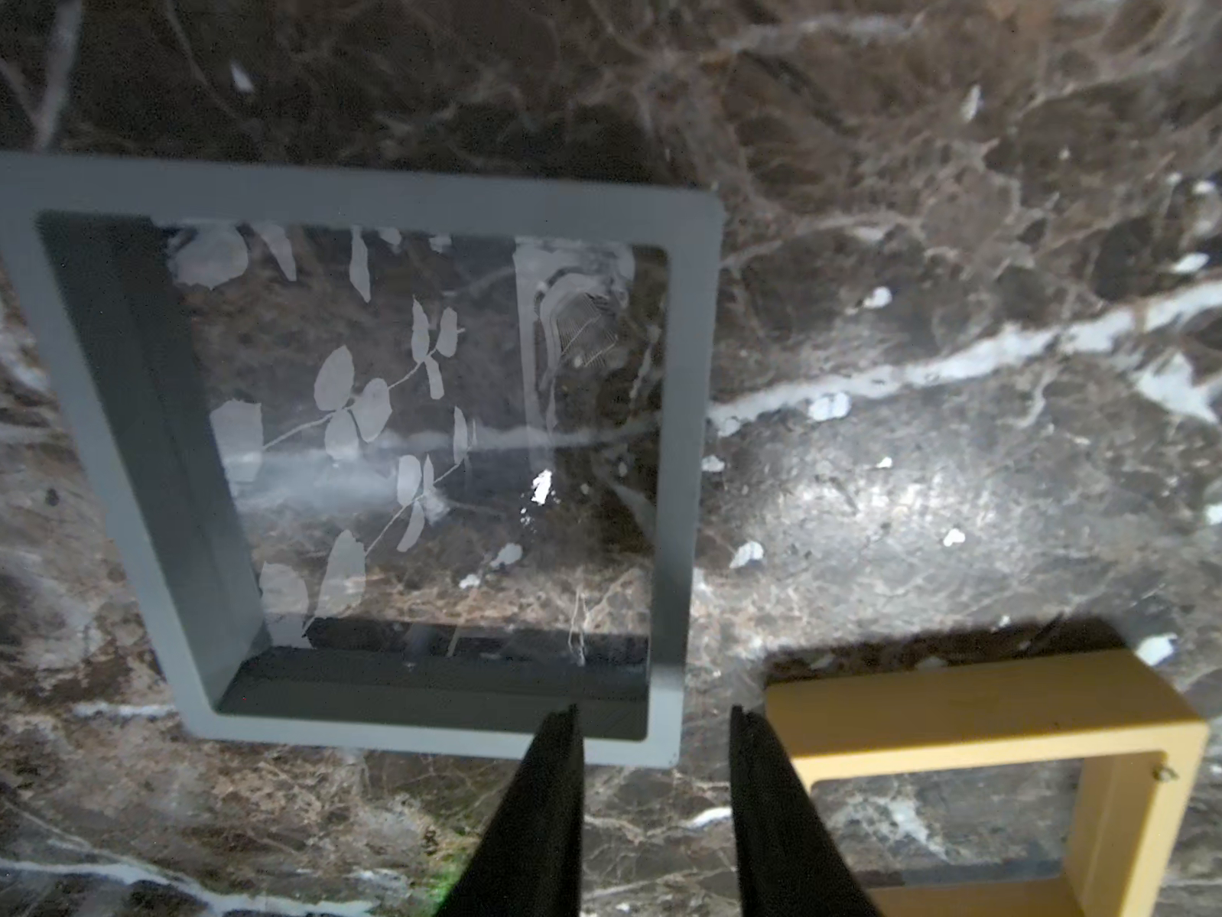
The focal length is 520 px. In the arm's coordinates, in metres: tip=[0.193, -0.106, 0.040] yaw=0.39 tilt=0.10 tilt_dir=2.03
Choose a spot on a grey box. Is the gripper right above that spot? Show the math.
Grey box: pixel (76, 214)
Going straight down, the gripper lands at: (667, 694)
Error right in the image ≈ -0.092 m
Error up in the image ≈ 0.084 m
Image right, in the arm's axes = (cos(yaw), sin(yaw)) = (cos(0.39), sin(0.39)) = (0.925, 0.380)
Image up, in the arm's axes = (-sin(yaw), cos(yaw)) = (-0.380, 0.925)
Move = error right × image right + error up × image up = -0.092 × (0.925, 0.380) + 0.084 × (-0.380, 0.925) = (-0.117, 0.043) m
Goal = tip + move = (0.193, -0.106) + (-0.117, 0.043) = (0.076, -0.063) m
Distance to move = √((-0.117)² + 0.043²) = 0.125 m
Lined up (within 0.02 m)? 0.125 ≥ 0.02, so no
